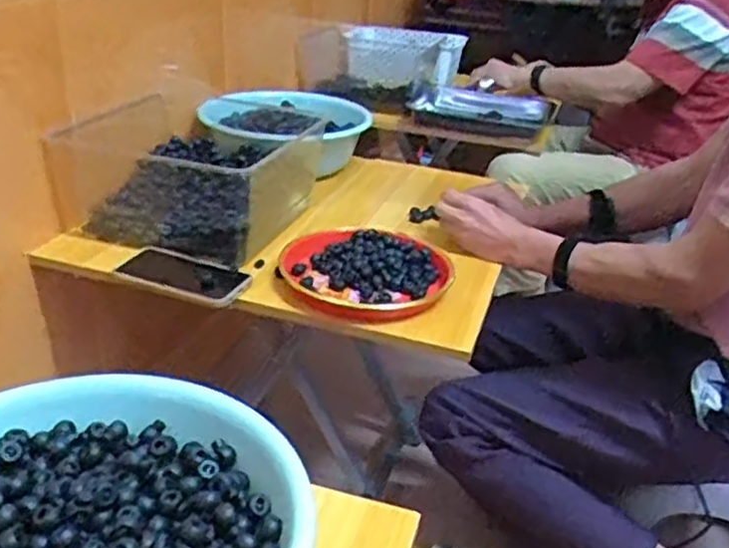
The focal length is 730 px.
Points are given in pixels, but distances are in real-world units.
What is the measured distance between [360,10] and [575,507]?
1.35 metres

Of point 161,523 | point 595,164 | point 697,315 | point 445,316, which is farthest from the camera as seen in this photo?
point 595,164

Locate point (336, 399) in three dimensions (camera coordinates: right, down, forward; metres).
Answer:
(-0.054, 0.238, 1.394)

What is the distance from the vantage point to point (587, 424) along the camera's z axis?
943 millimetres

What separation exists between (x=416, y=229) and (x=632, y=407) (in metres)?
0.40

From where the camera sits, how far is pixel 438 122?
1529 millimetres

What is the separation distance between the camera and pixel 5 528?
0.47m

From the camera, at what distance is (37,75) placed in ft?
3.01

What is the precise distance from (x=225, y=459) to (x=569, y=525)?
631 millimetres

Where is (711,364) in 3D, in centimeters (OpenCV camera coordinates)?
(41.1, 10.7, 86.5)

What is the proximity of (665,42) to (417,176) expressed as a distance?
49.0 centimetres

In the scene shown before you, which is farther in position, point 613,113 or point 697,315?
point 613,113

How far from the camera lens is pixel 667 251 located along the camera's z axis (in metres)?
0.84

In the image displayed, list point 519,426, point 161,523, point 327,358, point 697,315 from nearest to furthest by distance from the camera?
1. point 161,523
2. point 697,315
3. point 519,426
4. point 327,358

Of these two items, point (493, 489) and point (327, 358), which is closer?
point (493, 489)

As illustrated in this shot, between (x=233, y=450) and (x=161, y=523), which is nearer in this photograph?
(x=161, y=523)

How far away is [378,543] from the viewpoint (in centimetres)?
62.4

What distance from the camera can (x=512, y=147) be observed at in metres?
1.58

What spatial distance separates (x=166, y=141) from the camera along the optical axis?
1.15 meters

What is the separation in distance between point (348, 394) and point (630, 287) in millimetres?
634

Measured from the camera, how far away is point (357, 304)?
0.87 metres

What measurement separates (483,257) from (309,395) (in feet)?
1.14

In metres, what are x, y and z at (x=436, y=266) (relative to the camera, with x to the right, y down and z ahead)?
(0.095, -0.010, 0.957)
